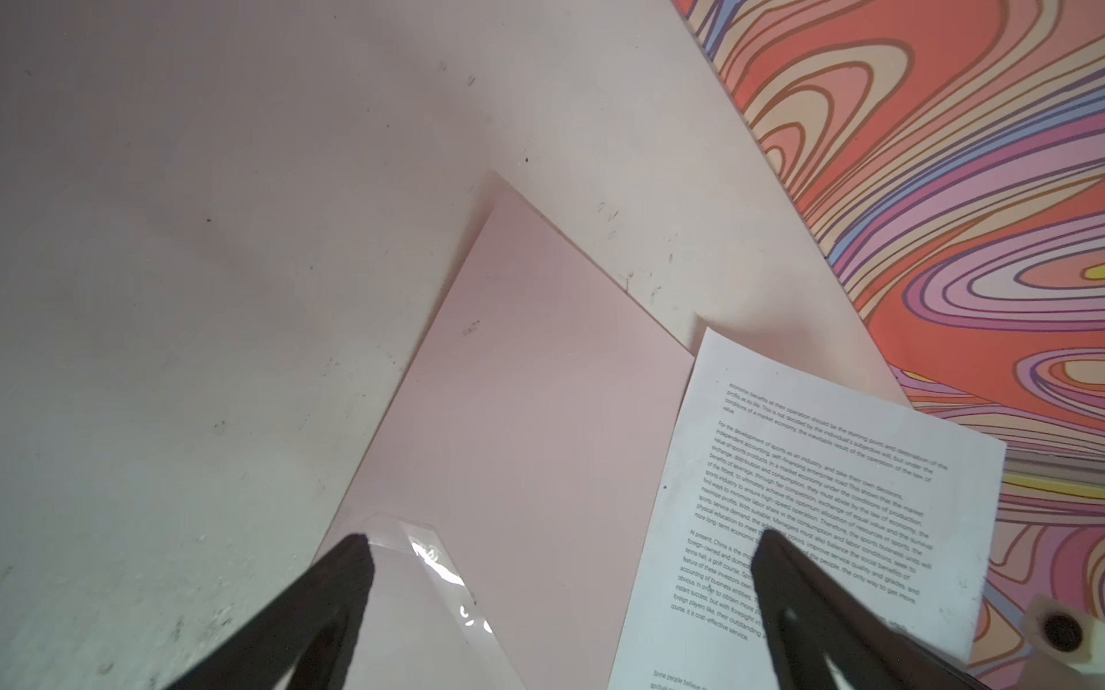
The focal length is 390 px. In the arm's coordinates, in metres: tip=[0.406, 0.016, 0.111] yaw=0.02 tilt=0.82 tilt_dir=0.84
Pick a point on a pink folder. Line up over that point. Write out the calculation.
Pink folder: pixel (519, 447)
Where the gripper would land: (424, 480)
Offset right in the image ≈ 0.048 m
Offset up in the image ≈ 0.009 m
Image right, in the arm's axes = (cos(yaw), sin(yaw)) = (cos(0.02), sin(0.02)) = (1.000, 0.020)
Image up, in the arm's axes = (-sin(yaw), cos(yaw)) = (-0.020, 1.000)
Move = offset right × image right + offset up × image up = 0.048 × (1.000, 0.020) + 0.009 × (-0.020, 1.000) = (0.048, 0.010) m
Goal = tip + move = (0.406, 0.016) + (0.048, 0.010) = (0.454, 0.026) m
Distance to move = √(0.048² + 0.010²) = 0.049 m
Already lined up (within 0.02 m)? 0.049 ≥ 0.02, so no
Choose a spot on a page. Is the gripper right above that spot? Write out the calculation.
Page: pixel (792, 453)
Where the gripper would land: (424, 480)
Offset right in the image ≈ 0.249 m
Offset up in the image ≈ -0.010 m, after correcting for the viewing angle (in raw pixels, the point is above the landing spot)
Image right, in the arm's axes = (cos(yaw), sin(yaw)) = (cos(0.02), sin(0.02)) = (1.000, 0.020)
Image up, in the arm's axes = (-sin(yaw), cos(yaw)) = (-0.020, 1.000)
Move = offset right × image right + offset up × image up = 0.249 × (1.000, 0.020) + (-0.010) × (-0.020, 1.000) = (0.249, -0.005) m
Goal = tip + move = (0.406, 0.016) + (0.249, -0.005) = (0.655, 0.011) m
Distance to move = √(0.249² + (-0.005)²) = 0.249 m
Lined up (within 0.02 m)? 0.249 ≥ 0.02, so no
